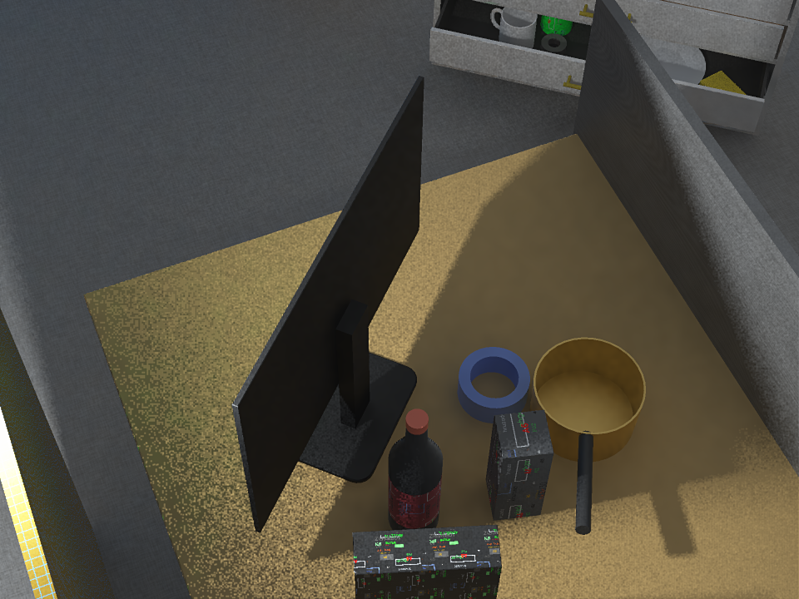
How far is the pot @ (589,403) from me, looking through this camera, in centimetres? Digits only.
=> 218
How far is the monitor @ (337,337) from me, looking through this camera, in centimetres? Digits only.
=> 194
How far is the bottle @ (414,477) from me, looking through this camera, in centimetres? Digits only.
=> 189
